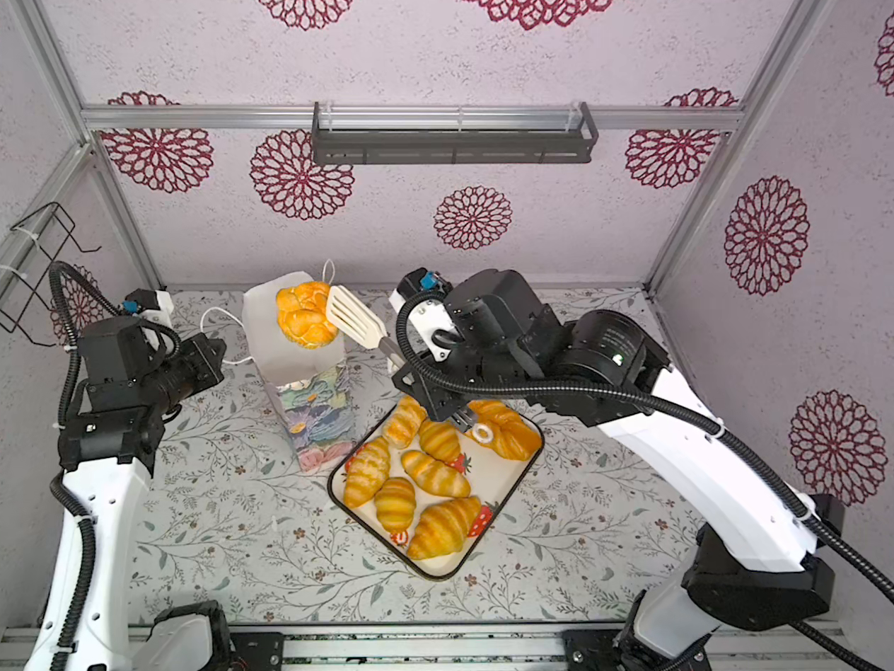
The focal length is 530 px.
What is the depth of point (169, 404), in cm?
62.0
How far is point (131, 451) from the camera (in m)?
0.49
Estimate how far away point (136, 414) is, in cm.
51.7
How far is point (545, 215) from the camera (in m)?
1.15
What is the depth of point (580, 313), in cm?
119.8
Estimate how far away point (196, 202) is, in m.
1.10
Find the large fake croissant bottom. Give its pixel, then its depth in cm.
(442, 529), 83.0 cm
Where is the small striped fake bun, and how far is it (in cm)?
(395, 496), 87.3 cm
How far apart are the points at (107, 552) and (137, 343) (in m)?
0.22
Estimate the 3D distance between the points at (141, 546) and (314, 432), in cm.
34.1
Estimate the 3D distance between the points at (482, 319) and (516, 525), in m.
0.58
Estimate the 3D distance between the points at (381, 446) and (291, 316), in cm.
38.4
